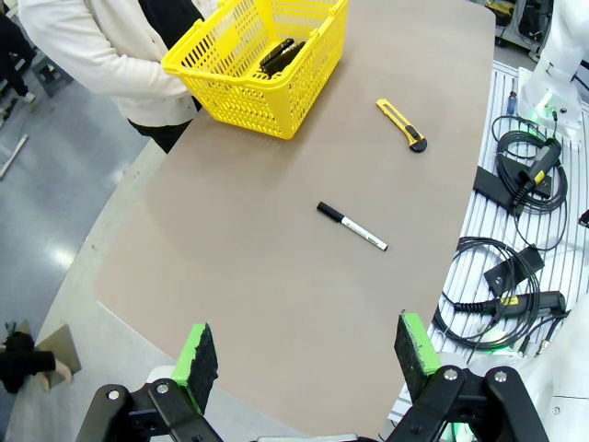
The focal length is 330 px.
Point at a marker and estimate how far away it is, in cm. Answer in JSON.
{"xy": [328, 211], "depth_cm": 55.5}
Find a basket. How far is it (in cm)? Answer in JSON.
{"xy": [215, 59], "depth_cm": 62.1}
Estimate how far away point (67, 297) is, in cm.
157.9
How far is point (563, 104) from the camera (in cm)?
64.9
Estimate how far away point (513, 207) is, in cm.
63.3
